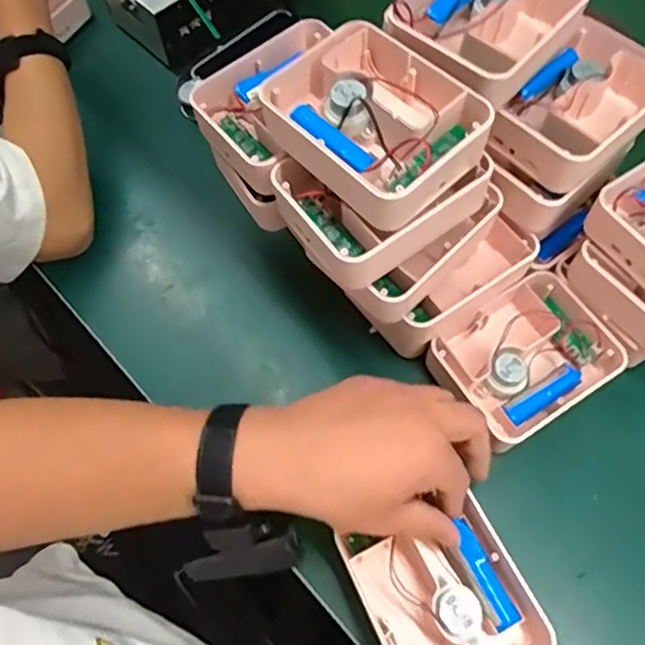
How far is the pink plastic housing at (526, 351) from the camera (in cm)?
47.3
